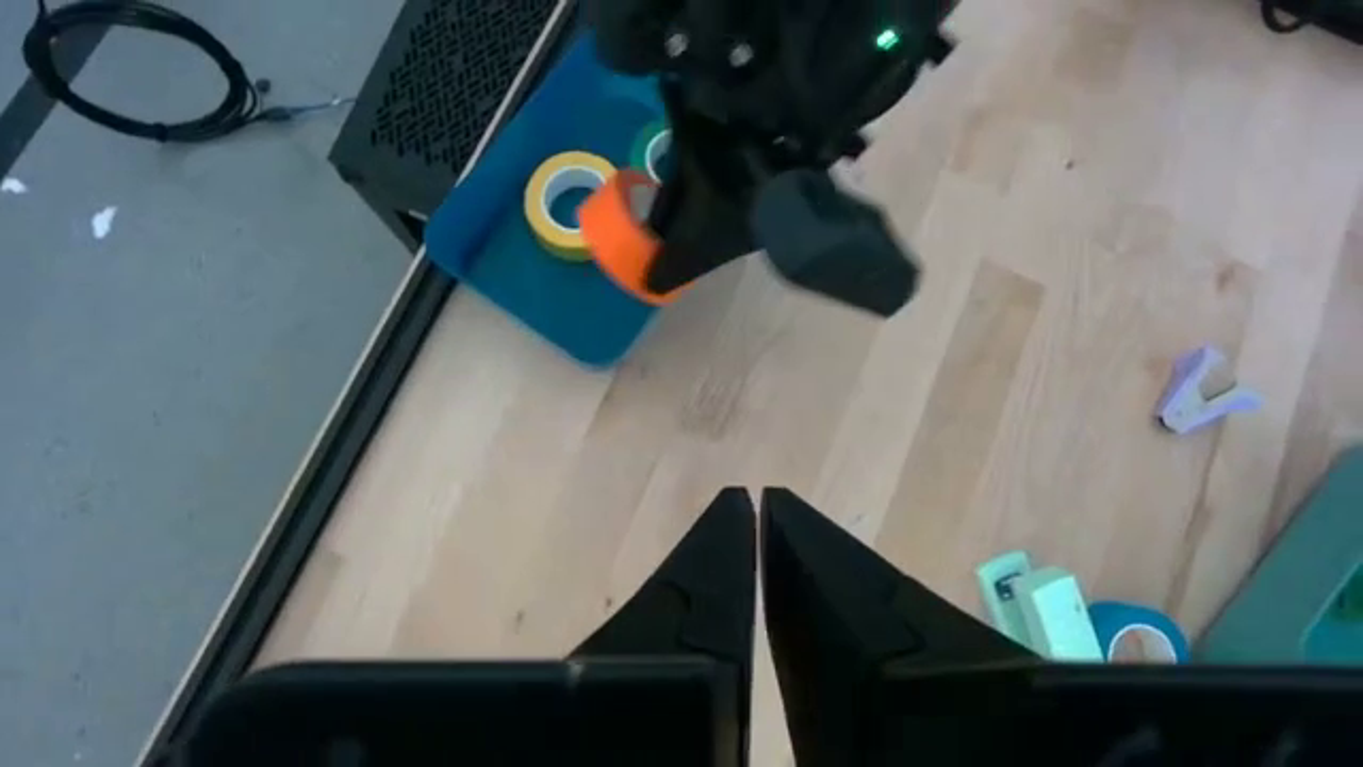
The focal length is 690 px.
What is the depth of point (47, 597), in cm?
113.2
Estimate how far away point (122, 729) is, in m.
1.106
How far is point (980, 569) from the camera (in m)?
0.420
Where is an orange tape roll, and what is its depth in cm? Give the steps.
Position in the image: (620, 231)
Endpoints: (609, 175), (637, 297)
Size in pixels = sqrt((637 - 609)^2 + (297 - 175)^2) = 125 px
Physical size ≈ 5.5 cm
Distance from the camera = focal length * physical size / size in pixels = 690 * 5.5 / 125 = 30.4 cm
